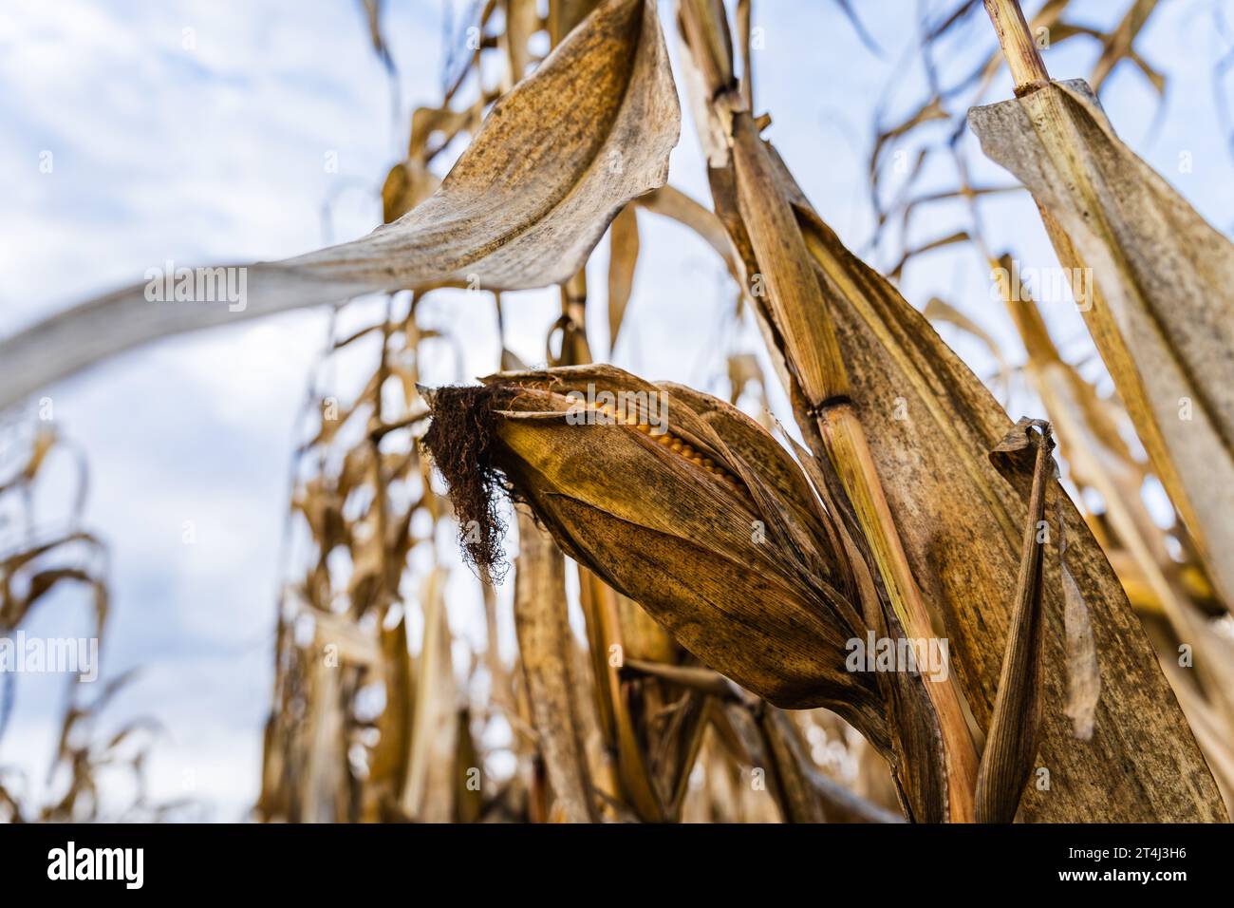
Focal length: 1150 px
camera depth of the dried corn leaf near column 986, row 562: 49.2 cm
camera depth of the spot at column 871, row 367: 54.2 cm
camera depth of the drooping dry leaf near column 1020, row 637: 43.8 cm
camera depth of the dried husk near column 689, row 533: 46.9 cm
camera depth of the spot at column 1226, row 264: 43.1 cm
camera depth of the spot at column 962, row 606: 49.3 cm
